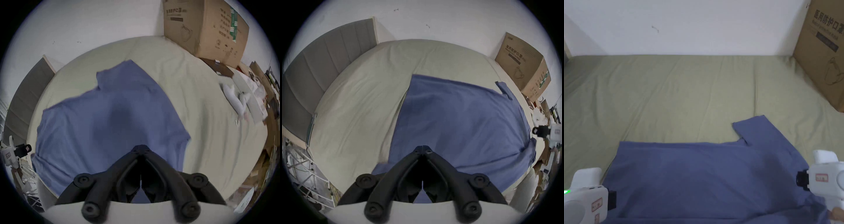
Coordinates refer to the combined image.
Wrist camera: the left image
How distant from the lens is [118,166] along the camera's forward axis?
60mm

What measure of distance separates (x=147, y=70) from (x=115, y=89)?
0.133 meters

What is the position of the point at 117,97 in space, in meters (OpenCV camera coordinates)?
(-0.061, -0.039, 0.217)

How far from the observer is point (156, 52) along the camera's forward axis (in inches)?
13.75

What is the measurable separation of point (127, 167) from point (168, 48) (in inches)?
22.33

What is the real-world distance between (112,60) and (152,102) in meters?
0.328

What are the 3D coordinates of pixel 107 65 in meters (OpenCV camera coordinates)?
(-0.158, -0.227, 0.337)

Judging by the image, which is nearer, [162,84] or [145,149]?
[145,149]

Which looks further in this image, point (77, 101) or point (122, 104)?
point (77, 101)

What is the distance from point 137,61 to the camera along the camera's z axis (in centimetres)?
31.4

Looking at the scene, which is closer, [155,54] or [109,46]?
[155,54]

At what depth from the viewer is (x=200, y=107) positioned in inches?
7.12

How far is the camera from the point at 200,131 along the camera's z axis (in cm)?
15.3

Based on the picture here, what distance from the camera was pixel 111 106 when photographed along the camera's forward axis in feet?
0.684

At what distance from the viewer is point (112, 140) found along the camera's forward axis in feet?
0.547

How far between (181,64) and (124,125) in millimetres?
321

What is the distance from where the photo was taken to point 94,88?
252 millimetres

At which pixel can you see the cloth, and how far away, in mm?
[105, 114], 201 mm
